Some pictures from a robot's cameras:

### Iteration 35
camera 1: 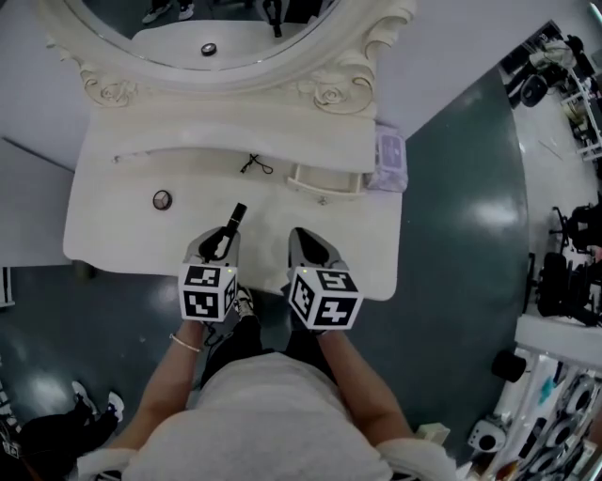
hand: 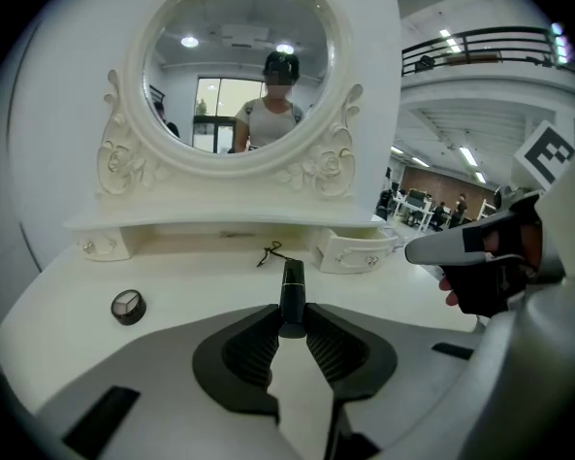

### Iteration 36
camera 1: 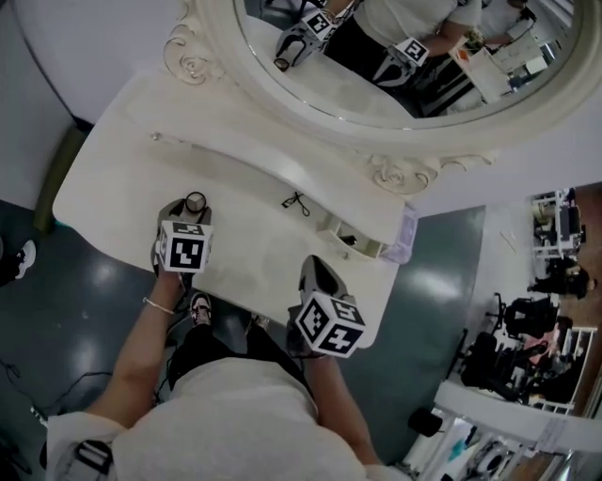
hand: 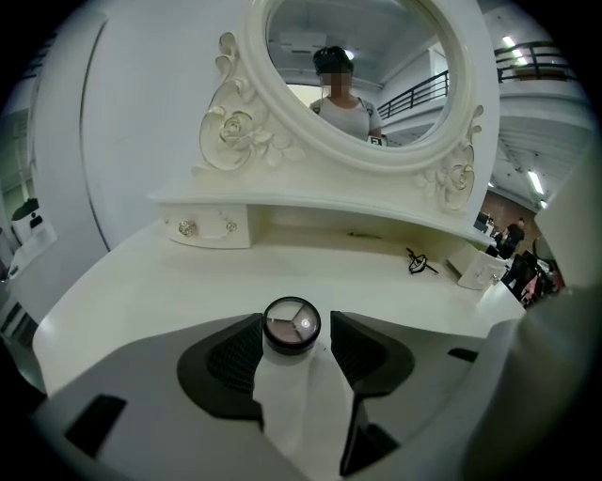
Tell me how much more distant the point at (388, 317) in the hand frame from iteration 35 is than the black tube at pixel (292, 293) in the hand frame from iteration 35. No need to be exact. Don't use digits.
Seven centimetres
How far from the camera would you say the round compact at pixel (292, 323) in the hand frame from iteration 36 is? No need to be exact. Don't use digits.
Eleven centimetres
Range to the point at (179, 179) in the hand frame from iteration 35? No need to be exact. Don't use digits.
Twenty-seven centimetres
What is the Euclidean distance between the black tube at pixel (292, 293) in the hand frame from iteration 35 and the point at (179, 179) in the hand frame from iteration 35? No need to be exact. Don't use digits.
Thirty-three centimetres
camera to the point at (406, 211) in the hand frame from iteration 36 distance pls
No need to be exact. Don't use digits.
Eighteen centimetres
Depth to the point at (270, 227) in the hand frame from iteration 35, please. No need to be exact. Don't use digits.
Thirty-seven centimetres
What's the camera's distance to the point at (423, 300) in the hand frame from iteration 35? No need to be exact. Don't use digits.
Twenty-one centimetres
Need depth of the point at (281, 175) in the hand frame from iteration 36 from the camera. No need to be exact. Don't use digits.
Twenty-six centimetres
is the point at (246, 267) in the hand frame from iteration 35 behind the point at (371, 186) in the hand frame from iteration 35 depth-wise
No
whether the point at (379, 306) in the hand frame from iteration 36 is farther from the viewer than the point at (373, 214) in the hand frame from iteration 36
No
